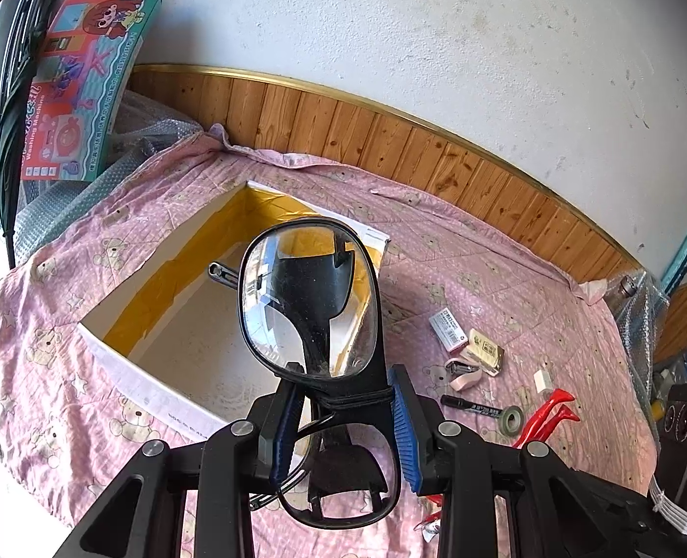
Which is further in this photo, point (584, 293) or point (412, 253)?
point (584, 293)

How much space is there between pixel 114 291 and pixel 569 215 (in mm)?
985

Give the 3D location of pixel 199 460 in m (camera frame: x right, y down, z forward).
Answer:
(-0.039, 0.048, 0.064)

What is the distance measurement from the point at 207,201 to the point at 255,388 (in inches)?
14.22

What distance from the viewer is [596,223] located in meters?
0.666

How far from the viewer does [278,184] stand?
62.7 cm

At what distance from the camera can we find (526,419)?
38.2 centimetres

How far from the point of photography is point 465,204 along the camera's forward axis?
729 millimetres

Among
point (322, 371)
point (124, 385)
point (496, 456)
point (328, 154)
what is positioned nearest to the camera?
point (496, 456)

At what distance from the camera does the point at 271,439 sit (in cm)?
7.1

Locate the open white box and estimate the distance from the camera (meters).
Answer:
[148,382], 0.176 meters

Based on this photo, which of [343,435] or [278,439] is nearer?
[278,439]

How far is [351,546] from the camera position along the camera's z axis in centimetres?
21.0

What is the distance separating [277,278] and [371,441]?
0.234ft

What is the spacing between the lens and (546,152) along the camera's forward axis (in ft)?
1.942

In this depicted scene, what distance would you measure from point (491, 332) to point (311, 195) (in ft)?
1.511

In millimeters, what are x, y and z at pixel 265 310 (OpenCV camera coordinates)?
(-28, 11, 105)

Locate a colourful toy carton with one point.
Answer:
(85, 83)

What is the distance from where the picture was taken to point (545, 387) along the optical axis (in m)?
0.419
